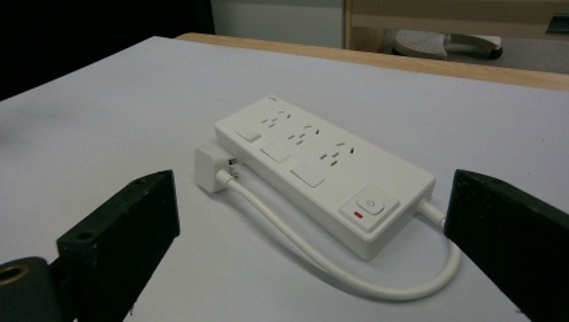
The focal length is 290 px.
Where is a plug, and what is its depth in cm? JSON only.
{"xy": [214, 160], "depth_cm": 25.4}
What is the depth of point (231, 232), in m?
0.240
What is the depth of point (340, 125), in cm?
33.7
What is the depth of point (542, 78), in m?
0.393
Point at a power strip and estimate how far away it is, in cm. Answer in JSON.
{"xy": [354, 185], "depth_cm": 23.1}
